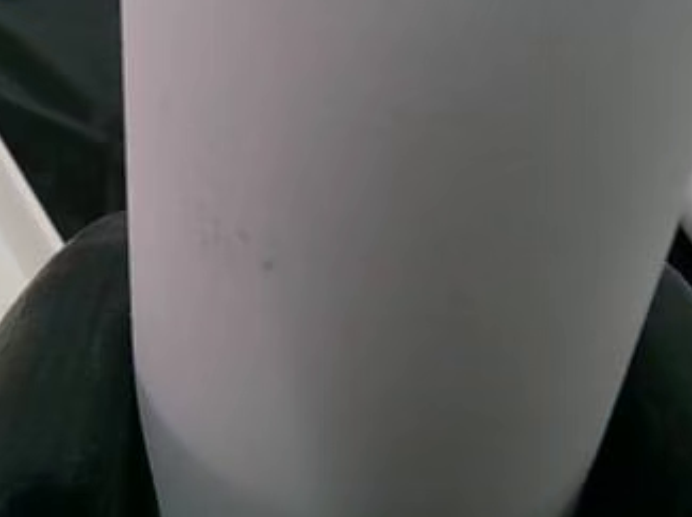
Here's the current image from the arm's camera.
camera distance: the spot at pixel (147,392) less than the spot at pixel (45,113)?
Answer: Yes
How far is the spot at pixel (237,215) from me, looking through this camera, in inches? Roughly is fine.
Answer: 2 inches
Checking: how far is the spot at pixel (414,358) from my camera right now, in inches? Roughly is fine.
Answer: 2 inches
The spot at pixel (446,488) is how far from the camera, in inches? Roughly is fine.
Answer: 2 inches
How far does the spot at pixel (199,320) lie from the point of view of this shot, in inches? Roughly is fine.
Answer: 2 inches
